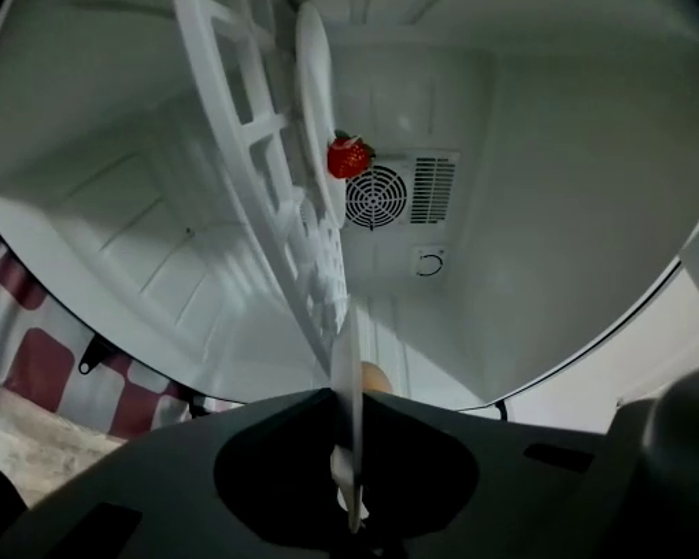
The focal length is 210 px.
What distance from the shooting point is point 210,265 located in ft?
0.919

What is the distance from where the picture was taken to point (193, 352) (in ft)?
0.751

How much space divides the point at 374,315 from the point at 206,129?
13.20 inches

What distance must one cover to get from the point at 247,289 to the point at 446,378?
360mm

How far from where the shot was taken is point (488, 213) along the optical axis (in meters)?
0.209

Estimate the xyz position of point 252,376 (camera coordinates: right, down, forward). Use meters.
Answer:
(-0.142, 0.142, 0.268)

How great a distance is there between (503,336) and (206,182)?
39.7 cm

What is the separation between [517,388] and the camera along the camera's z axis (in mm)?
164

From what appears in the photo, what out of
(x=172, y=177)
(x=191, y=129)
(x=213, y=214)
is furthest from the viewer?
(x=213, y=214)

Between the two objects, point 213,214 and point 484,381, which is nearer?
point 484,381

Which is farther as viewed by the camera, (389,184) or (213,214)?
(213,214)

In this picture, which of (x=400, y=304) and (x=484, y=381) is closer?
(x=484, y=381)

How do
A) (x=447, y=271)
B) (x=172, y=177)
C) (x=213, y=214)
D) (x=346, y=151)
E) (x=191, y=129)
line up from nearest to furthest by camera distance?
1. (x=346, y=151)
2. (x=191, y=129)
3. (x=172, y=177)
4. (x=213, y=214)
5. (x=447, y=271)

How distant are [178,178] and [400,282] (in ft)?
1.179

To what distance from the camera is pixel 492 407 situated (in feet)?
0.706

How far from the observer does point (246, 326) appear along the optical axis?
32.8 cm

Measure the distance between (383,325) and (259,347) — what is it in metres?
0.197

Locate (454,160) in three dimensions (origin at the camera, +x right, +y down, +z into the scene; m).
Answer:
(0.118, -0.134, 0.205)

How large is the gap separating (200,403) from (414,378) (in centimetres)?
32.4

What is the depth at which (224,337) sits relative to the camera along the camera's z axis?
294 mm

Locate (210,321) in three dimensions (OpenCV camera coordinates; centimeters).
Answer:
(-20.9, 6.1, 27.0)

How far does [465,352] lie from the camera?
264 millimetres

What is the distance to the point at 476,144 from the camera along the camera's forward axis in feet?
0.615
